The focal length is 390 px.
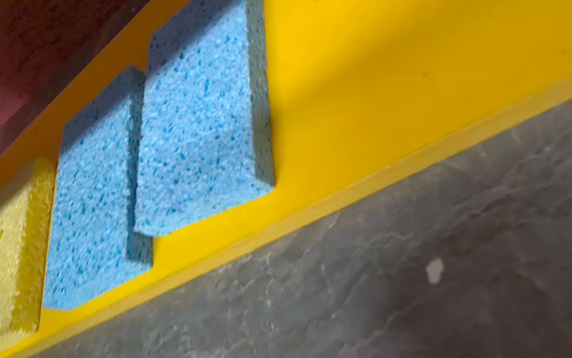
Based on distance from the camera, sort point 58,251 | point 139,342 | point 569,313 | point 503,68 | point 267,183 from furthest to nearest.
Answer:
1. point 58,251
2. point 139,342
3. point 267,183
4. point 503,68
5. point 569,313

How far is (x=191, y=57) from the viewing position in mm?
204

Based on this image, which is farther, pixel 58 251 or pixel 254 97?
pixel 58 251

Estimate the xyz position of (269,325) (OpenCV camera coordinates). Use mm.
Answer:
(-7, 55, 154)

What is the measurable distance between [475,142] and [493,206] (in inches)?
0.82

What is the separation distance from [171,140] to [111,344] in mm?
112

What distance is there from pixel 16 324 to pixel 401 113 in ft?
0.803

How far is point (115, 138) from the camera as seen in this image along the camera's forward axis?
221mm

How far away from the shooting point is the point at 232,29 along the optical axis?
18.9cm

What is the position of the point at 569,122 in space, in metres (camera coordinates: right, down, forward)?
(0.083, -0.015, 0.118)

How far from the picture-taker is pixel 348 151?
14.5 cm

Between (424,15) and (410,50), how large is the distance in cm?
1.3

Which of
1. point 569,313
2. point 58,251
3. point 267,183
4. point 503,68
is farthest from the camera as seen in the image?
point 58,251

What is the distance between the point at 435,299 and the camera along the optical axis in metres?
0.122

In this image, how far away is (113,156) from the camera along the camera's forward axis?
0.216 meters

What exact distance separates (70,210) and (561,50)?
23.8 cm

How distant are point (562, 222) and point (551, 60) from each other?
0.043 metres

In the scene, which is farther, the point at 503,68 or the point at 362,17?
the point at 362,17

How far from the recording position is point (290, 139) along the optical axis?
163 millimetres

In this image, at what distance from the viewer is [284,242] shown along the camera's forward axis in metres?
0.163

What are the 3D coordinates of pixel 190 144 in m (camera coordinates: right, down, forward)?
(-0.044, -0.014, 0.180)

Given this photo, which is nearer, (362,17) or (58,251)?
(362,17)

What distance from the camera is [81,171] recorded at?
23.2 cm
